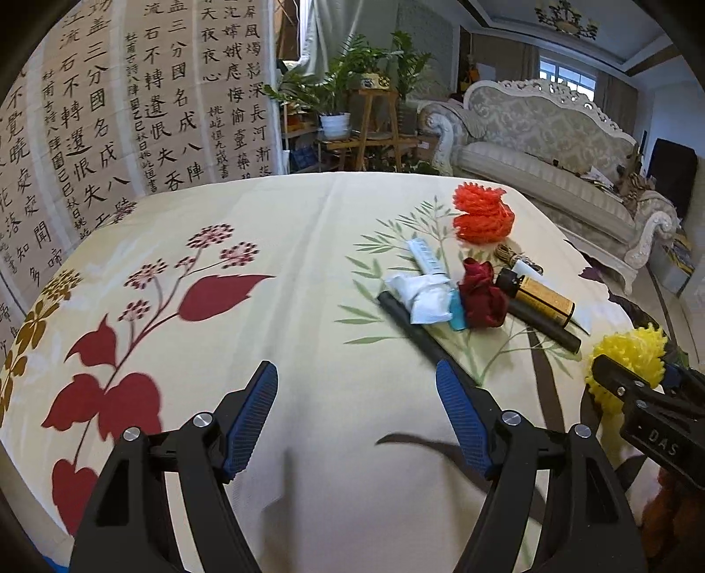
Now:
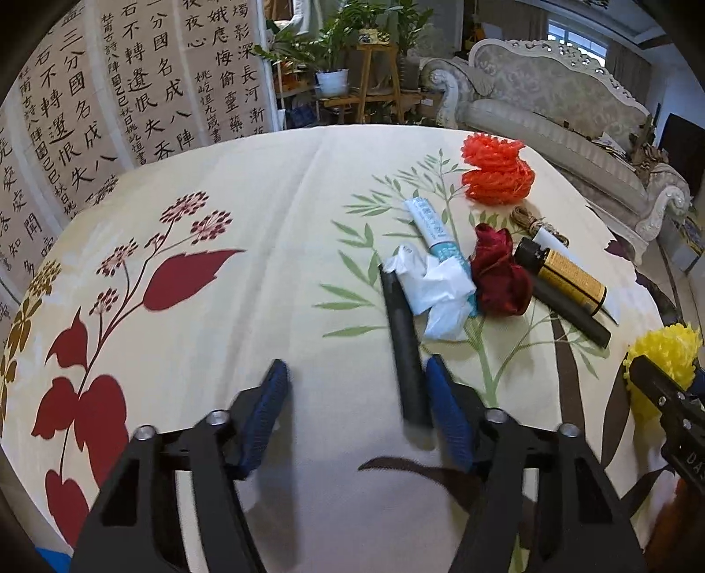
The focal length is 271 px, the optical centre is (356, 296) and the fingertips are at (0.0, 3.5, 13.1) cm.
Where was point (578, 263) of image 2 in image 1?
[550, 286]
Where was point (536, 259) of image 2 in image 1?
[512, 284]
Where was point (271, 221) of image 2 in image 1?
[294, 254]
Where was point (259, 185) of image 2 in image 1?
[279, 223]
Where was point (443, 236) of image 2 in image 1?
[437, 269]
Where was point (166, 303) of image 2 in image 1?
[203, 315]
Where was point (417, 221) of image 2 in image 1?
[416, 258]
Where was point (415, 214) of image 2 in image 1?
[414, 252]
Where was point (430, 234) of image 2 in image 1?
[427, 268]
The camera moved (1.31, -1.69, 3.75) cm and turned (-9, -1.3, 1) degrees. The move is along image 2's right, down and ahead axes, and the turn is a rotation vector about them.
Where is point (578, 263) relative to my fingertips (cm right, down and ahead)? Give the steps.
Same point in image 1: (550, 286)
Lens distortion: too large to triangulate
Estimated depth ~ 14.3 cm
Right of the camera ~ 15.8 cm
Down from the camera ~ -2.3 cm
From the fingertips = (right, down, depth) - fingertips = (15.8, -2.3, 14.3) - (0.0, 3.5, 13.1) = (15.8, -5.8, 1.2) cm
Would closing now pinch that exact spot? no
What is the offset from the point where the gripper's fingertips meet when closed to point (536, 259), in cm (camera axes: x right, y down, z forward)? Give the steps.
Same point in image 1: (512, 284)
Lens distortion: too large to triangulate
Estimated depth ~ 14.3 cm
Right of the camera ~ 11.4 cm
Down from the camera ~ -2.3 cm
From the fingertips = (right, down, depth) - fingertips = (11.4, -2.3, 14.3) - (0.0, 3.5, 13.1) = (11.4, -5.8, 1.2) cm
Would closing now pinch that exact spot? no
